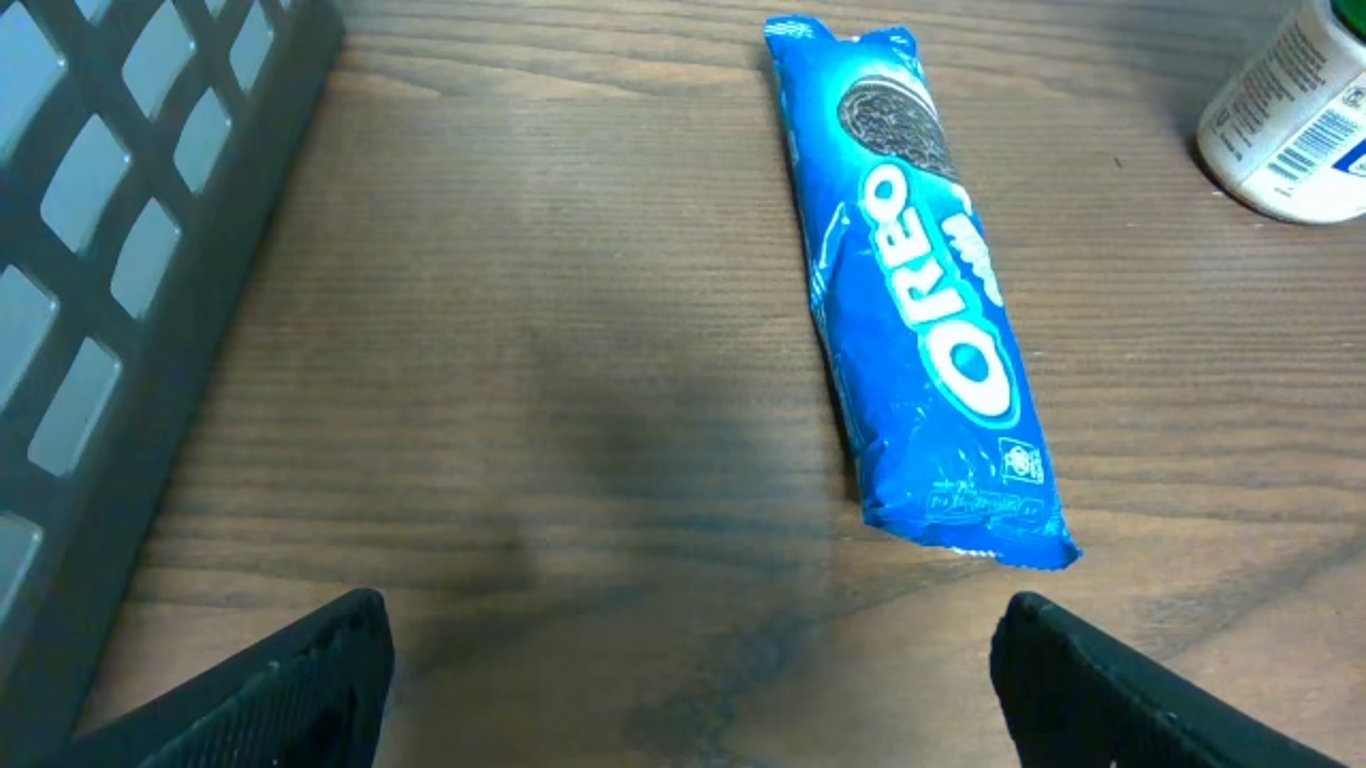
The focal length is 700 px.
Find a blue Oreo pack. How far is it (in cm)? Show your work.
Pixel: (908, 308)
Edges: (816, 323), (992, 271)
Apparent span = √((992 - 816)² + (323 - 271)²) = 184 px
True span ≈ 5.2 cm
Depth = focal length · true span / apparent span = 700 · 5.2 / 184 = 19.8 cm
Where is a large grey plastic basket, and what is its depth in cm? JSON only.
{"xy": [159, 88], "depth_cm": 14.6}
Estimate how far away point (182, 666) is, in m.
0.16
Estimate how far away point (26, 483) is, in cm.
12.0
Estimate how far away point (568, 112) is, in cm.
25.4
